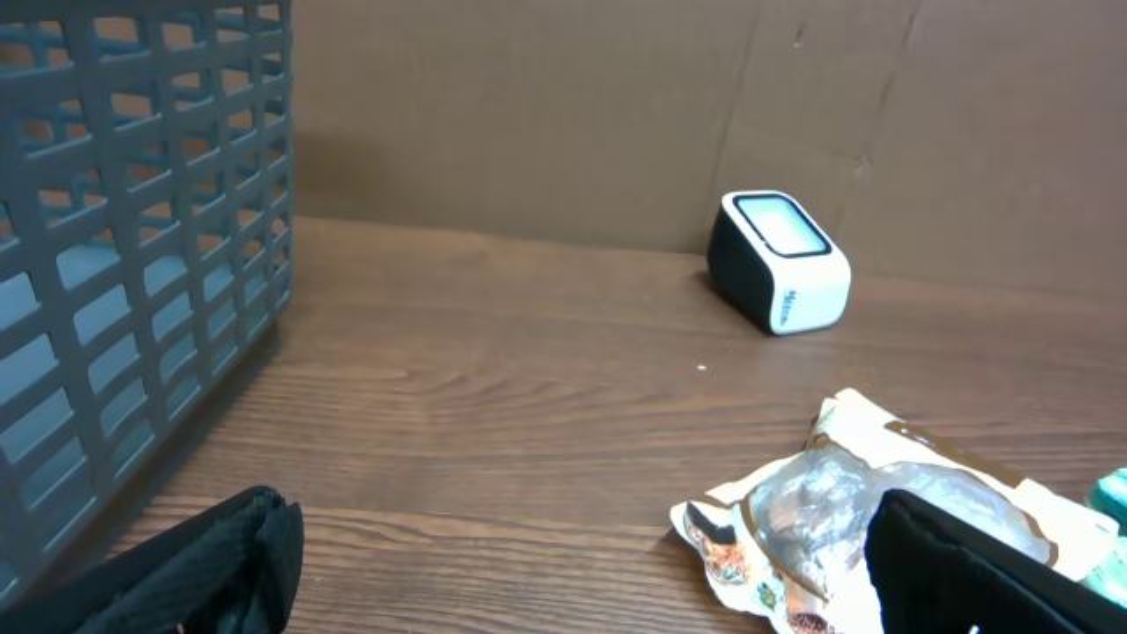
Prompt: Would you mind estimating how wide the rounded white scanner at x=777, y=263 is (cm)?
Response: 14.1

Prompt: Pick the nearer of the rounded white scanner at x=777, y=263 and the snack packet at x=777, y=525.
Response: snack packet

